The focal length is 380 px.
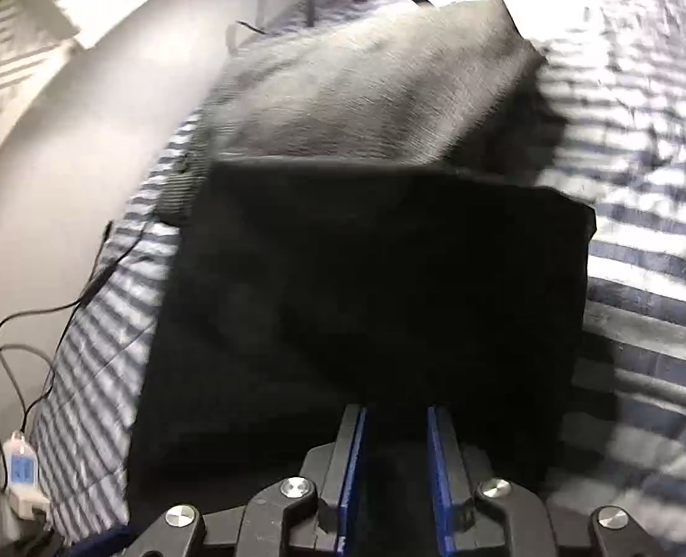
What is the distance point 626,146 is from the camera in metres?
0.145

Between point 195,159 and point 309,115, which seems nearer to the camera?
point 309,115

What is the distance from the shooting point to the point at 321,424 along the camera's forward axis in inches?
4.91

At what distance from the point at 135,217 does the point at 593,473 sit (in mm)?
481

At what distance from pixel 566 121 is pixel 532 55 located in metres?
0.042

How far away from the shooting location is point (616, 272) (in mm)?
121

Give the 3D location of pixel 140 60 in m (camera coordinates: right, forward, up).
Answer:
(-0.296, 0.425, 0.310)

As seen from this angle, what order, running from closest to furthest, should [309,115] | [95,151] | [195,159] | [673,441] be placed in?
1. [673,441]
2. [309,115]
3. [195,159]
4. [95,151]

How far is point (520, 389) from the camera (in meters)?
0.109

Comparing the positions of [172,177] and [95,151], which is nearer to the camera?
[172,177]

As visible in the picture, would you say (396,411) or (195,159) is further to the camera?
(195,159)

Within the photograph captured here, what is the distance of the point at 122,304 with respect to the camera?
0.319 meters

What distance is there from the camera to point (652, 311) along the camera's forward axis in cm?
10.6

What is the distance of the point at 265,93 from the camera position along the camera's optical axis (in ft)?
0.834

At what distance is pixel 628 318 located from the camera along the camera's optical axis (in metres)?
0.111

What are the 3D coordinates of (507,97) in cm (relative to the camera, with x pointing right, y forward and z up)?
(7.7, 16.3, 9.2)

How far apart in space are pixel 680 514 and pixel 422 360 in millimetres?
106

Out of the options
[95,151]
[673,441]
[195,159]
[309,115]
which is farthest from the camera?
[95,151]

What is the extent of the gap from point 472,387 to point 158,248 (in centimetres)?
30.8

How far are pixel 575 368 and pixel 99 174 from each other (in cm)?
55.3

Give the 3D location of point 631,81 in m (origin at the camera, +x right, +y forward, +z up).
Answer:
(0.168, 0.162, 0.128)

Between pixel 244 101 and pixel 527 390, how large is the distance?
0.270m

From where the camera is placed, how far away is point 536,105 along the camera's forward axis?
7.37 inches
